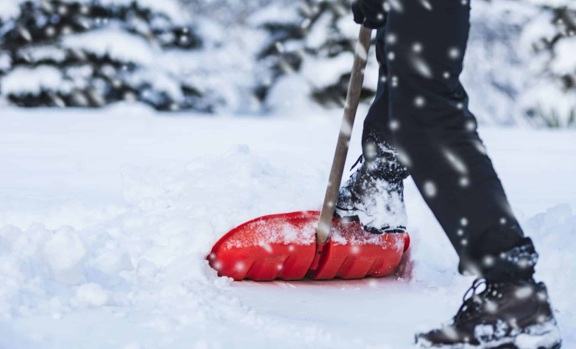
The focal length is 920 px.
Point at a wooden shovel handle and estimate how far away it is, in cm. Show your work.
Pixel: (344, 134)
Edges: (321, 243), (366, 28)
Size in the image = √((366 - 321)² + (243 - 28)²) = 220 px
Actual size ≈ 52.5 cm
Distance = focal length · actual size / size in the image = 920 · 52.5 / 220 = 219.5 cm
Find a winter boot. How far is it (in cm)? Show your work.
Pixel: (375, 189)
Edges: (373, 232), (376, 132)
Size in the image = √((376 - 373)² + (232 - 132)²) = 100 px
Actual size ≈ 24.8 cm
Distance = focal length · actual size / size in the image = 920 · 24.8 / 100 = 228.2 cm
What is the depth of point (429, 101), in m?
1.830
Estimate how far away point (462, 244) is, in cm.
180.9
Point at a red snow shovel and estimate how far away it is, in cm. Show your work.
Pixel: (313, 228)
Edges: (273, 278), (370, 30)
Size in the image = √((370 - 273)² + (278 - 30)²) = 266 px
Actual size ≈ 67.4 cm
Distance = focal length · actual size / size in the image = 920 · 67.4 / 266 = 233.1 cm
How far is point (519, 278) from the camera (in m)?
1.801
